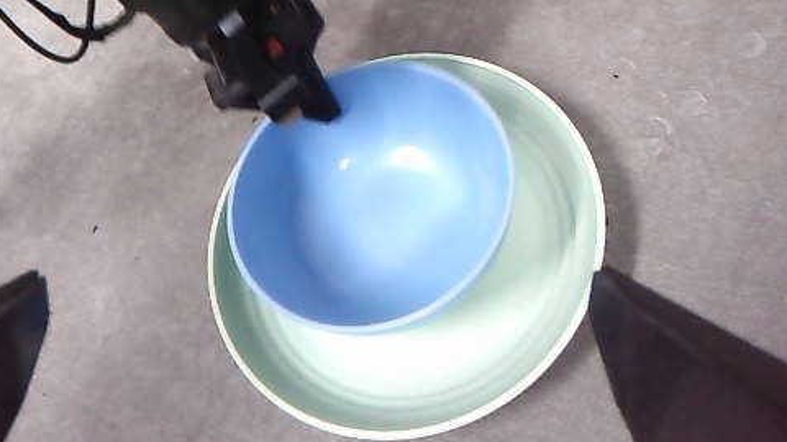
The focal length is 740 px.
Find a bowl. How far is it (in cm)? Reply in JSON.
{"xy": [369, 200], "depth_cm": 38.6}
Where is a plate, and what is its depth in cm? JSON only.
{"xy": [518, 323], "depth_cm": 33.8}
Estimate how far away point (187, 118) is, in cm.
48.4
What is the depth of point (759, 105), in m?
0.35
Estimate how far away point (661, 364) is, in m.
0.10
